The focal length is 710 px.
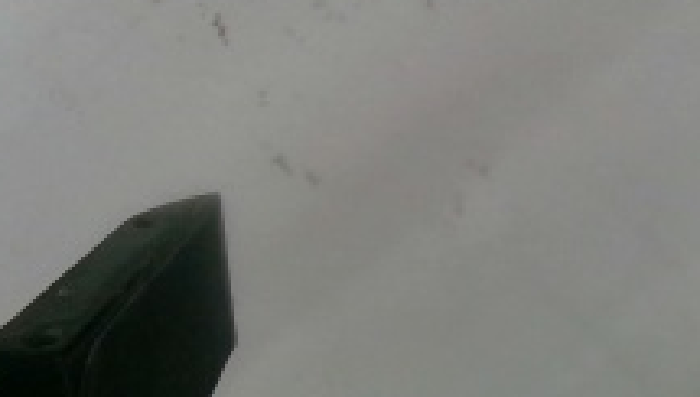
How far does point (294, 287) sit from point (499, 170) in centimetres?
7.5

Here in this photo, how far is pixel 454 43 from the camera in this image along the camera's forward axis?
0.688 feet

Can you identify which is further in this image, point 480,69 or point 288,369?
point 288,369

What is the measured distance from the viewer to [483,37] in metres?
0.21

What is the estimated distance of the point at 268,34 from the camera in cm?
21.6

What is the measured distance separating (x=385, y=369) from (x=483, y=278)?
44mm

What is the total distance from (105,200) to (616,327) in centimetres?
16.6

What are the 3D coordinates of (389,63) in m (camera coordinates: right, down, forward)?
(0.012, -0.041, 0.213)

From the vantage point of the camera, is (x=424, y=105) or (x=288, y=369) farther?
(x=288, y=369)

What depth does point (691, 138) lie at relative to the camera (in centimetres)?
20.6

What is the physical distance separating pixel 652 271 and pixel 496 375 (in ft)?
0.20

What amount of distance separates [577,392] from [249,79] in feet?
0.47

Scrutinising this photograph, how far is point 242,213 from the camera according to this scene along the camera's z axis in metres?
0.23

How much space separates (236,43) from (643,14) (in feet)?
0.40

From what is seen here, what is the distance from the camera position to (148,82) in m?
0.22

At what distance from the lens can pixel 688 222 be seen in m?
0.21

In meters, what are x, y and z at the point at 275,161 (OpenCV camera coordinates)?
(-0.022, -0.012, 0.223)

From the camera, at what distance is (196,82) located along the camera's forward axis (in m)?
0.22

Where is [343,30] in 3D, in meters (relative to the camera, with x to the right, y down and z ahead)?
(-0.001, -0.050, 0.213)

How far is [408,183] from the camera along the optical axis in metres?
0.22
